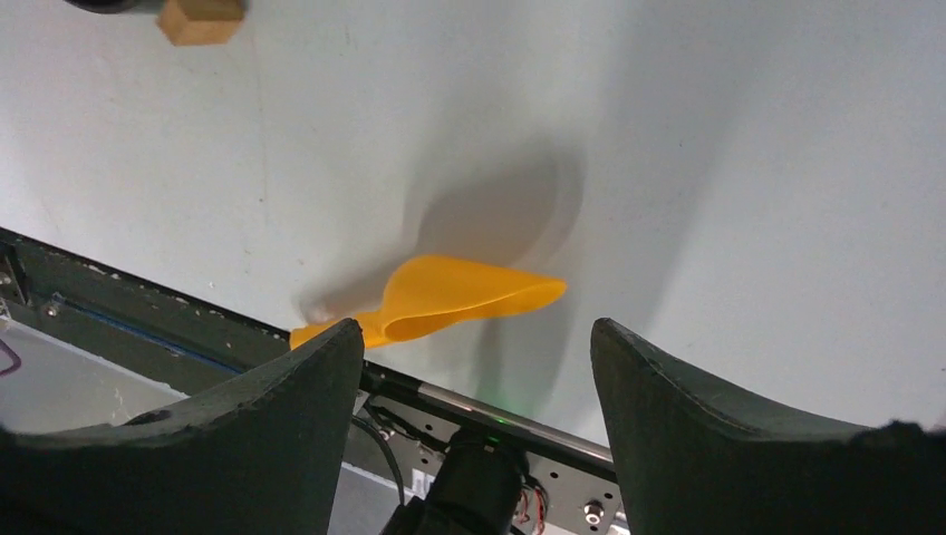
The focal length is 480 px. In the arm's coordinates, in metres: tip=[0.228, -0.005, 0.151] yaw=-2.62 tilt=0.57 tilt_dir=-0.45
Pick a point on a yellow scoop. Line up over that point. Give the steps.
Yellow scoop: at (444, 290)
Where the gripper would land: (563, 201)
Gap right in the image ≈ -0.054 m
Gap up in the image ≈ -0.043 m
Image right, in the arm's axes = (cos(yaw), sin(yaw)) = (cos(-2.62), sin(-2.62)) = (-0.867, -0.498)
Image up, in the arm's axes = (-sin(yaw), cos(yaw)) = (0.498, -0.867)
Move = gap right × image right + gap up × image up = -0.054 × (-0.867, -0.498) + (-0.043) × (0.498, -0.867) = (0.025, 0.064) m
Target = tip + move = (0.228, -0.005) + (0.025, 0.064) = (0.253, 0.059) m
Distance to move = √(0.025² + 0.064²) = 0.069 m
Lined up already (within 0.02 m)? 0.069 ≥ 0.02, so no
